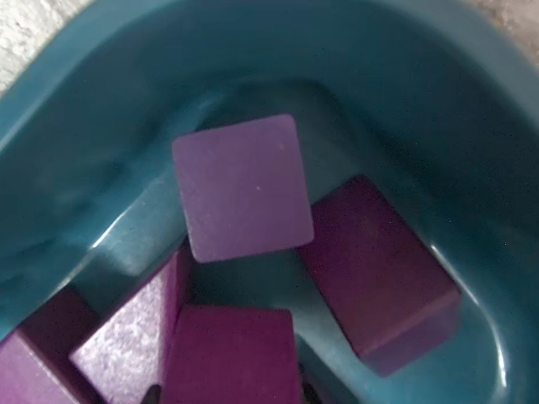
Suppose the purple block near column 239, row 165 stays put and the small purple brick near column 119, row 358 is blown away from it. Would the small purple brick near column 119, row 358 drift to the right in the photo? no
If the image were rotated by two quarter turns, would the small purple brick near column 119, row 358 sit on the left or right? right
Which of the purple cube near column 231, row 396 or the purple block near column 239, row 165 survives longer if the picture is cropped downward from its top? the purple cube
